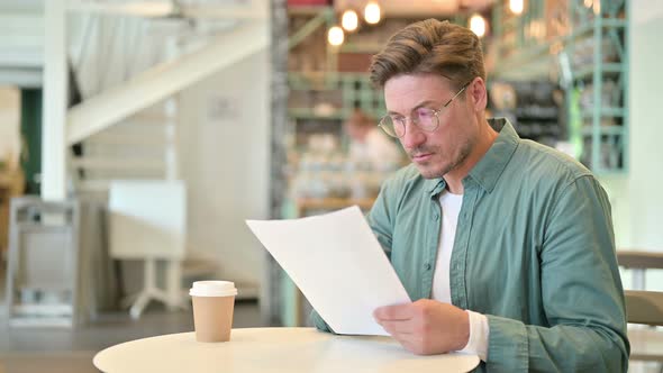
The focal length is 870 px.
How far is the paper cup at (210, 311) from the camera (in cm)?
172.8
